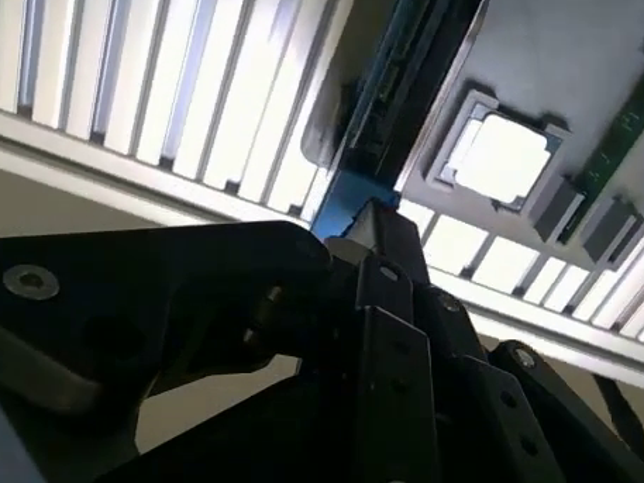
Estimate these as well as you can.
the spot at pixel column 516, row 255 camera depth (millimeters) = 352
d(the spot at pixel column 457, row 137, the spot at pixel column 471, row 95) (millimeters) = 23
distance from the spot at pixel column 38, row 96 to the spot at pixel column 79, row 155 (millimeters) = 38
